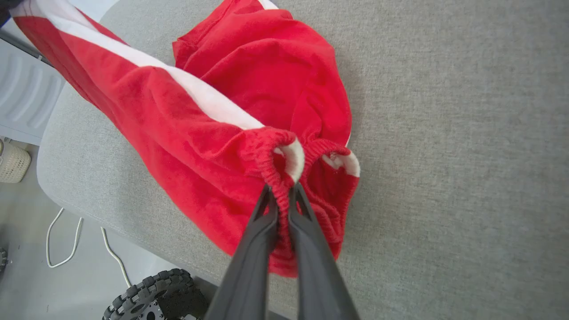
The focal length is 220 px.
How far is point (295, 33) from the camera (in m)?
0.193
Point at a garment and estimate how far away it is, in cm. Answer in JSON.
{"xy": [218, 148], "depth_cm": 10.4}
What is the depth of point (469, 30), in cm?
16.2
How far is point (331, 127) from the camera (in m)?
0.161
